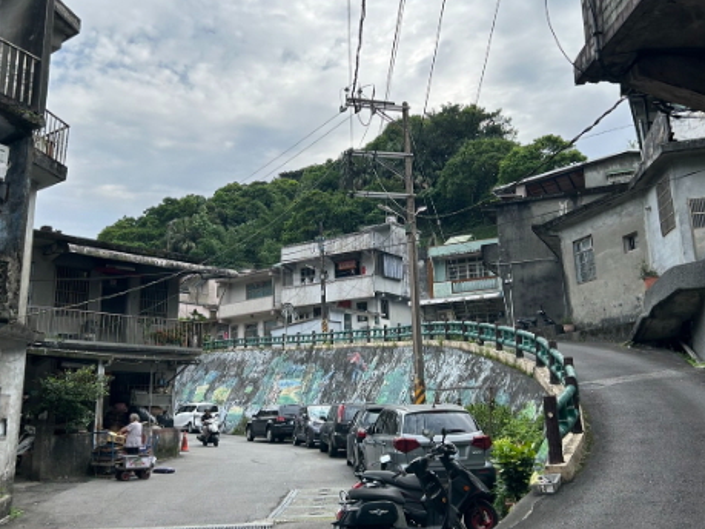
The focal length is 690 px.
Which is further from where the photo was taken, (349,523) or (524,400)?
(524,400)

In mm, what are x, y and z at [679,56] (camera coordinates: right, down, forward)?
(2679, -1704, 5590)

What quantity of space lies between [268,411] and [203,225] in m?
29.1

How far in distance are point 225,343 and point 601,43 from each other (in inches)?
1516

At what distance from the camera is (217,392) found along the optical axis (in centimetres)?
3980

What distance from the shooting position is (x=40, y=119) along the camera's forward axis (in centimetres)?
1151

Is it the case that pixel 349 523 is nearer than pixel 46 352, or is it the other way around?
pixel 349 523

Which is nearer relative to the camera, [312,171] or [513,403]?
[513,403]

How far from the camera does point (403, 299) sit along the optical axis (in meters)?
49.0

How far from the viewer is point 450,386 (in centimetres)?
2353

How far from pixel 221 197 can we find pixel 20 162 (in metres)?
52.0

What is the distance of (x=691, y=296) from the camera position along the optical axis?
17883 millimetres

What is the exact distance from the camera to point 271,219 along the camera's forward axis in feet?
196

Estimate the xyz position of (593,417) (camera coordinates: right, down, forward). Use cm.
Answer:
(427, 270, 1229)

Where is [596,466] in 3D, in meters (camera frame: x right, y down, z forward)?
(3.38, 2.79, 9.64)

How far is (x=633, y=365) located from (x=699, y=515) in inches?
442

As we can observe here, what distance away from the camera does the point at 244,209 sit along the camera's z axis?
6201 cm

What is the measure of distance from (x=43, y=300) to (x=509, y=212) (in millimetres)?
23858

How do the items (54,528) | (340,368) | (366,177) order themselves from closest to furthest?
(54,528)
(340,368)
(366,177)

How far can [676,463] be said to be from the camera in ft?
30.6

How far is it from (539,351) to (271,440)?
14.8 metres

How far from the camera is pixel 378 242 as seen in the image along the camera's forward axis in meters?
45.6

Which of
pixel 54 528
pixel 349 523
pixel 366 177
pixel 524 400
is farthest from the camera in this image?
pixel 366 177
